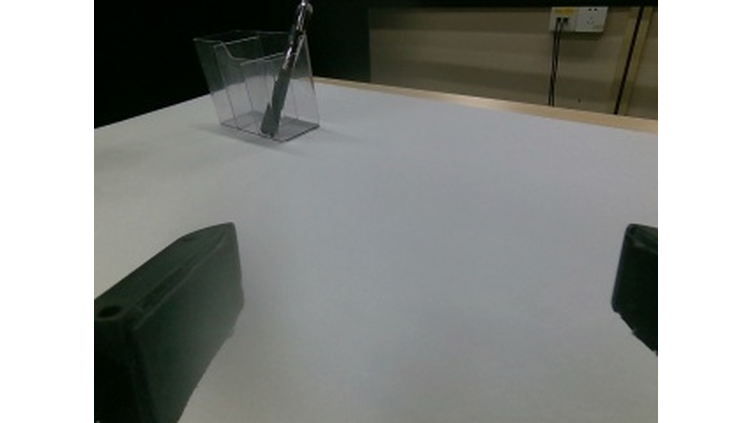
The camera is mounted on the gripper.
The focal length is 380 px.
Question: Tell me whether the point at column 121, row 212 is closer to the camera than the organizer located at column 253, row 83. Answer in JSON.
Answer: {"value": true}

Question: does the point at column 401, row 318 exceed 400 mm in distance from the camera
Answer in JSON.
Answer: {"value": false}

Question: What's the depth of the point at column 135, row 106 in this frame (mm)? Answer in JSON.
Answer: {"value_mm": 880}

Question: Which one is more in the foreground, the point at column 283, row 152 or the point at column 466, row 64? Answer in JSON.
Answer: {"value": "point at column 283, row 152"}

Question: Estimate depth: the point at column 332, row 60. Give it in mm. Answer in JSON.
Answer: {"value_mm": 1355}

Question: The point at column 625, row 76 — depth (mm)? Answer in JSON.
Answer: {"value_mm": 1242}

